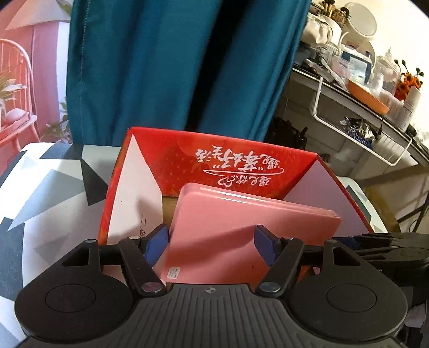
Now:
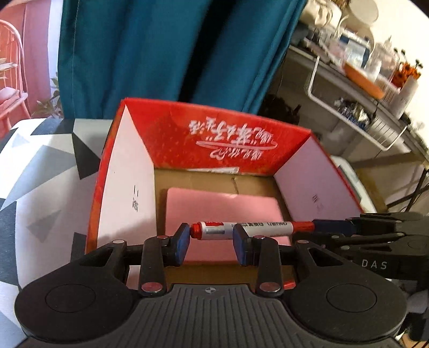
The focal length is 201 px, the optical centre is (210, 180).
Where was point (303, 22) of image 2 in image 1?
[305, 42]
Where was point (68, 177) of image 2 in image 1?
[76, 202]
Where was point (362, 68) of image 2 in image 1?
[366, 84]
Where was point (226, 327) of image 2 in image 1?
on the gripper
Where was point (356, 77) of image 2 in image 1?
[360, 94]
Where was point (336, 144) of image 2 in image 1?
[344, 164]
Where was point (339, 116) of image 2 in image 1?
[345, 135]
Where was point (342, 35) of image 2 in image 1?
[344, 52]
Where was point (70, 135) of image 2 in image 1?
[78, 161]
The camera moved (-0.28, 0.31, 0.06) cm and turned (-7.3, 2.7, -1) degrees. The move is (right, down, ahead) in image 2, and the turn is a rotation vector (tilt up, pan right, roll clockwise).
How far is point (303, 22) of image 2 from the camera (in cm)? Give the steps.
Same point in image 1: (305, 42)
Lens distortion: too large to triangulate
Estimated depth ~ 37.9 cm
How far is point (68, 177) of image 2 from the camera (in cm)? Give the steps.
Same point in image 1: (76, 202)
Lens distortion: too large to triangulate
Estimated depth ~ 26.3 cm
